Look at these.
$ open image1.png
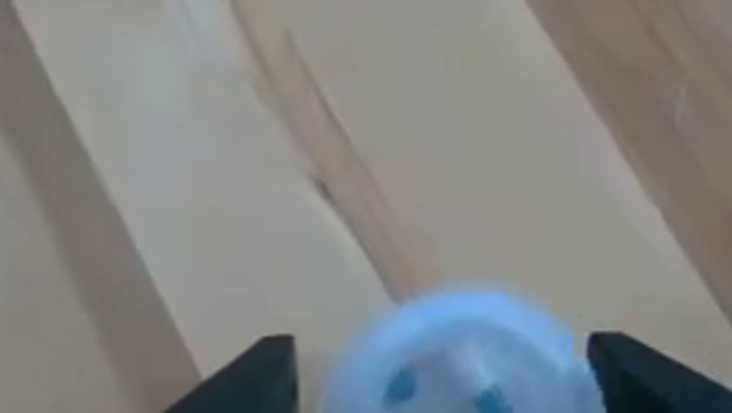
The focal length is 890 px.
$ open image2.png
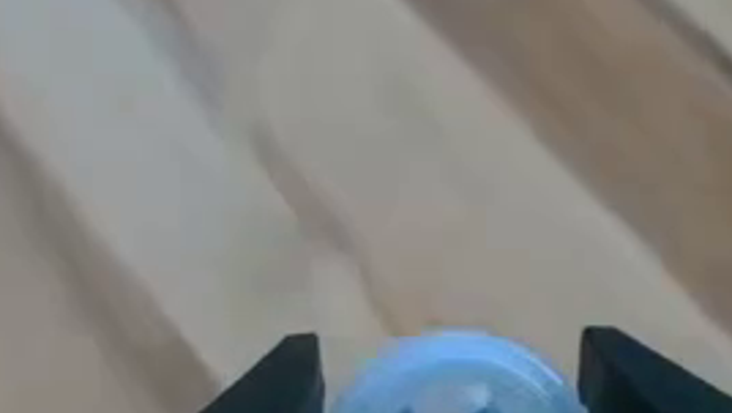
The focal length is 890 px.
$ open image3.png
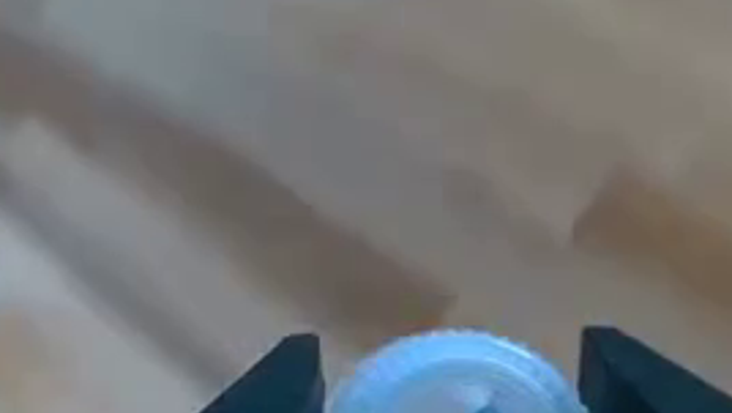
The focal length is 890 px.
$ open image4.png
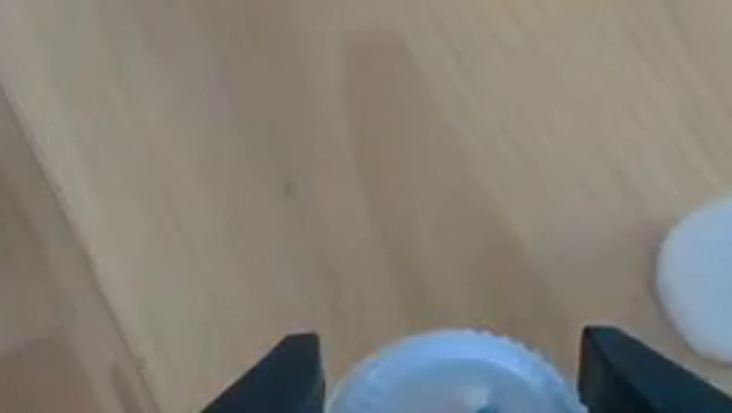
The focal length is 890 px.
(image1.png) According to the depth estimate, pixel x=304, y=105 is 16.8 cm from the camera.
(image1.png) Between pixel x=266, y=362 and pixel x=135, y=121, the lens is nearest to pixel x=266, y=362.
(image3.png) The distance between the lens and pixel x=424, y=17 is 40.0 cm.
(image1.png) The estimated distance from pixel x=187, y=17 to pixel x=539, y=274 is 8.3 cm.
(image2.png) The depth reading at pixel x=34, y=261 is 20.5 cm.
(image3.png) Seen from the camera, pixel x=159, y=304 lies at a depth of 36.9 cm.
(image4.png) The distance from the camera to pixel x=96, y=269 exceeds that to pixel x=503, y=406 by 8.6 cm.
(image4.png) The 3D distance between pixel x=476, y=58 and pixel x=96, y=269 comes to 9.3 cm.
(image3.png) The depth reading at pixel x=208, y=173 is 39.2 cm.
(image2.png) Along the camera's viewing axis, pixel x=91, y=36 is 21.6 cm out.
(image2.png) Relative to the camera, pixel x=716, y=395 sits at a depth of 8.4 cm.
